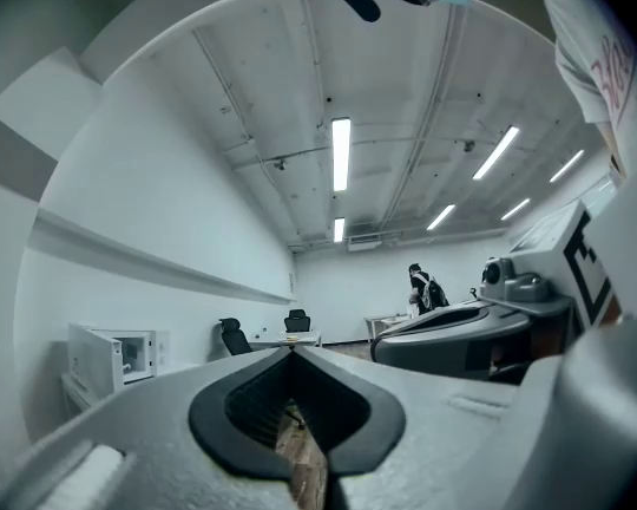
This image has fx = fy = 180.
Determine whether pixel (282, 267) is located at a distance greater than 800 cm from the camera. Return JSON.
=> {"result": false}
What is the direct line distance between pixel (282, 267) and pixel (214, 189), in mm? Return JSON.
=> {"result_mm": 2623}
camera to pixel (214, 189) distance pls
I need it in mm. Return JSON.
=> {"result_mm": 1672}
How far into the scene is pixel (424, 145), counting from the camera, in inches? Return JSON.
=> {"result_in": 99.8}
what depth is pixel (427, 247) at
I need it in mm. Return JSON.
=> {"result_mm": 5407}
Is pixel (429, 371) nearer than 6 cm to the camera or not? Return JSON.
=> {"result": false}
